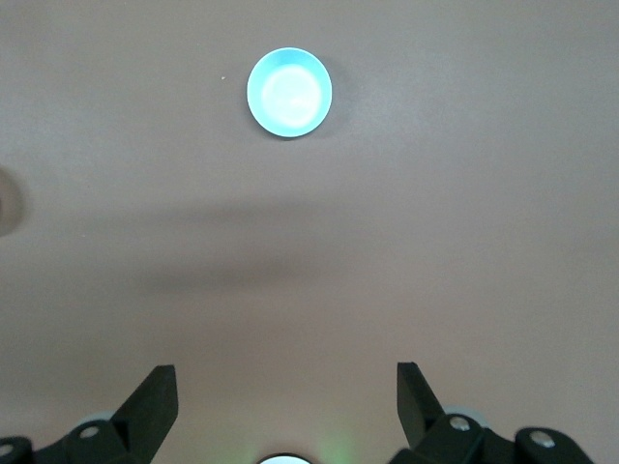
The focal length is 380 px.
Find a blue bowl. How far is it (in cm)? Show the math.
Position in the image: (288, 84)
Edge pixels: (289, 47), (289, 136)
Size in pixels = 136 − 47 = 89 px
True size ≈ 12.3 cm
Distance = focal length × true size ÷ size in pixels = 380 × 12.3 ÷ 89 = 52.5 cm
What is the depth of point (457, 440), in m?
0.10
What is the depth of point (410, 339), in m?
0.65
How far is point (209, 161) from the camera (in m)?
0.59
